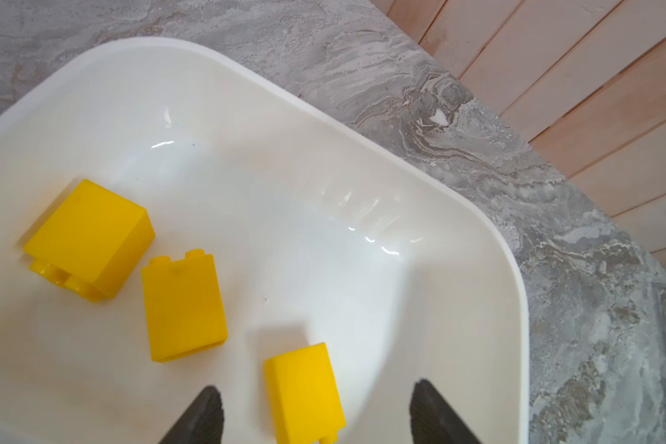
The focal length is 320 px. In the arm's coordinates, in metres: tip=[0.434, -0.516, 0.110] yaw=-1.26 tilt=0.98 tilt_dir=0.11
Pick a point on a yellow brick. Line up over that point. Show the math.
Yellow brick: pixel (303, 400)
Spot straight below the gripper: (269, 402)
Gap right in the picture ≈ 0.016 m
Gap up in the picture ≈ 0.000 m
Picture right, in the arm's axes = (cos(yaw), sin(yaw)) = (cos(-1.26), sin(-1.26)) = (0.306, -0.952)
Picture up, in the arm's axes = (-sin(yaw), cos(yaw)) = (0.952, 0.306)
Move = gap right × picture right + gap up × picture up = 0.016 × (0.306, -0.952) + 0.000 × (0.952, 0.306) = (0.005, -0.015) m
Goal = tip + move = (0.434, -0.516) + (0.005, -0.015) = (0.439, -0.531) m
Distance to move = √(0.005² + (-0.015)²) = 0.016 m
Lined up to begin with (within 0.02 m)? 0.016 < 0.02, so yes
